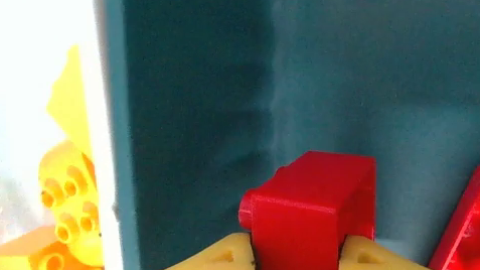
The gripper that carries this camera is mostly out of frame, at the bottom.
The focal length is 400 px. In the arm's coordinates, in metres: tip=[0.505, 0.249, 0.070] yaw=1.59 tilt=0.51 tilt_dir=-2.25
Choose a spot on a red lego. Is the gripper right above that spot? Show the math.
Red lego: at (311, 217)
Spot straight below the gripper: (298, 259)
Offset right in the picture ≈ 0.008 m
Offset up in the picture ≈ 0.017 m
Picture right, in the arm's axes = (cos(yaw), sin(yaw)) = (cos(1.59), sin(1.59)) = (-0.019, 1.000)
Picture up, in the arm's axes = (-sin(yaw), cos(yaw)) = (-1.000, -0.019)
Move = offset right · picture right + offset up · picture up = 0.008 · (-0.019, 1.000) + 0.017 · (-1.000, -0.019) = (-0.017, 0.008) m
New position = tip + move = (0.505, 0.249) + (-0.017, 0.008) = (0.488, 0.257) m
Length of the move = √((-0.017)² + 0.008²) = 0.019 m
Lined up (within 0.02 m)? 0.019 < 0.02, so yes
